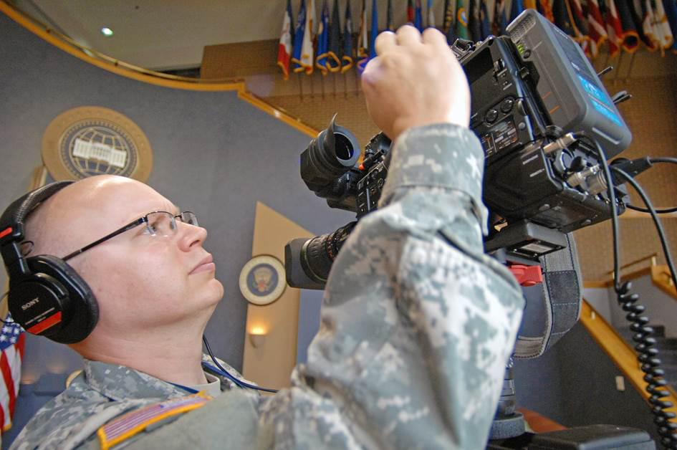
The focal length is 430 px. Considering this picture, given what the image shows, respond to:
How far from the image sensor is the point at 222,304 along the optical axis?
3.65m

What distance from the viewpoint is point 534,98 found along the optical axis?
30.1 inches

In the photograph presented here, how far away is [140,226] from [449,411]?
0.76 m

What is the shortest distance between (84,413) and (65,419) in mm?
29

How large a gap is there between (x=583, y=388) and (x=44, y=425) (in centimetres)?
417

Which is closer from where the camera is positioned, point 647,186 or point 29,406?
point 29,406

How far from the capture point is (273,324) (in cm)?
358

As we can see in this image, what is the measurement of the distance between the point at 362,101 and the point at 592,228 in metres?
3.36

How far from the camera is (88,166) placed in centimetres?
340

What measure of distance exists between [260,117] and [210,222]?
1.13 metres

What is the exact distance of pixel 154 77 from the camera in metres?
3.89

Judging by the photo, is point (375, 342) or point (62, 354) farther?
point (62, 354)

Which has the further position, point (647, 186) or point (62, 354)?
point (647, 186)

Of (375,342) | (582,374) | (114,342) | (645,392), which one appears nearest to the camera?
(375,342)

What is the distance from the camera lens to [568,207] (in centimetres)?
73

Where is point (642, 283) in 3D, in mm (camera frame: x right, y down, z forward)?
(2987, 573, 4184)

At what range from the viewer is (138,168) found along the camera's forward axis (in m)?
3.59

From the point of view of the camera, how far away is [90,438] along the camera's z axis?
0.59 meters

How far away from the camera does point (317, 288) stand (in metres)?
1.17

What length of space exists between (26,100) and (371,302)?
401cm

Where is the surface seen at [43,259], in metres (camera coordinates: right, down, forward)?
(-0.55, 0.06, 0.79)

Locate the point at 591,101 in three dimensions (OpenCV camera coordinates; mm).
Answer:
(427, -209, 720)

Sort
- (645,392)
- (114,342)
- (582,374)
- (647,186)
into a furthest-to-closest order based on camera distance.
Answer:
(647,186), (582,374), (645,392), (114,342)
